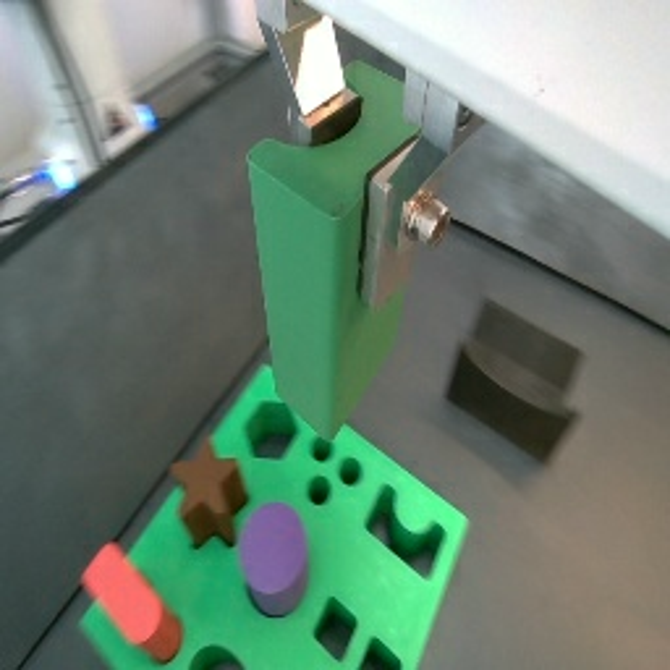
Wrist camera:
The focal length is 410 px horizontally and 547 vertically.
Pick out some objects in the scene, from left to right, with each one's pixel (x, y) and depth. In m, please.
1. red block: [145, 621], 0.274 m
2. brown star block: [215, 490], 0.318 m
3. purple cylinder: [273, 550], 0.296 m
4. black curved block: [511, 375], 0.481 m

